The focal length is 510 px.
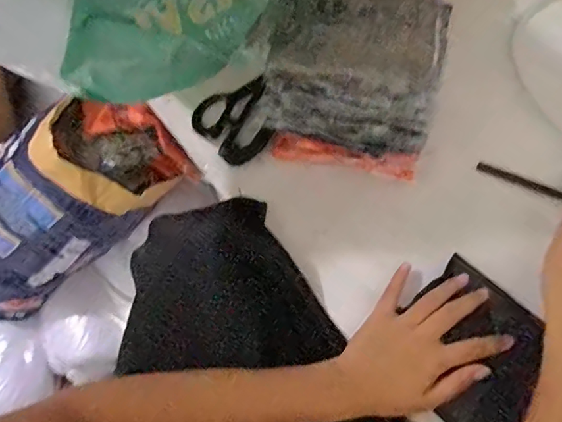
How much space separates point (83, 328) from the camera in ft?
4.00

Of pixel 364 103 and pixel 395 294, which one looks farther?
pixel 395 294

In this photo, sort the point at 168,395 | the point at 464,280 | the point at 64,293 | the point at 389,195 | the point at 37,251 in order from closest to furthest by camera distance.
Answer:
the point at 168,395 < the point at 464,280 < the point at 389,195 < the point at 37,251 < the point at 64,293

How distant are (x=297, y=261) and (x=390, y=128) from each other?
0.16 metres

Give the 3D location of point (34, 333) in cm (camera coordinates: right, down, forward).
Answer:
(-59.6, 29.6, 121.9)

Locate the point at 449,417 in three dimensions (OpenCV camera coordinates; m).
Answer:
(0.141, 0.173, 0.432)

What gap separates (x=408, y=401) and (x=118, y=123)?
703mm

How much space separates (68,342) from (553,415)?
3.691ft

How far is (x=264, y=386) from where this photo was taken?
1.440 ft

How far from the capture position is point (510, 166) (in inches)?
21.02

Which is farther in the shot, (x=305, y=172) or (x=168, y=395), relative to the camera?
(x=305, y=172)

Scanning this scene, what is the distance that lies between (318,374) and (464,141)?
28.8 cm

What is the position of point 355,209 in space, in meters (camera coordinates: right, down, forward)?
(0.078, -0.002, 0.538)

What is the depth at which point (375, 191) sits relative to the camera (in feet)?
1.78

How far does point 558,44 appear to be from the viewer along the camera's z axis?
1.917 feet

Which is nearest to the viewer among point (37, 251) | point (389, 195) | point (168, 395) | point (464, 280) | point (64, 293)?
point (168, 395)

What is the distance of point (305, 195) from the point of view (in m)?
0.55

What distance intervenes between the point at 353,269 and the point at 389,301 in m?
0.06

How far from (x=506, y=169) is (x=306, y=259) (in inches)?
8.93

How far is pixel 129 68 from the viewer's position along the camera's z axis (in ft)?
1.44

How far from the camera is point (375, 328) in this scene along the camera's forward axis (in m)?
0.46

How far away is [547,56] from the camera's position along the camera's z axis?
1.886 feet

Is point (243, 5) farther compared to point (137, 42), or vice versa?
point (243, 5)
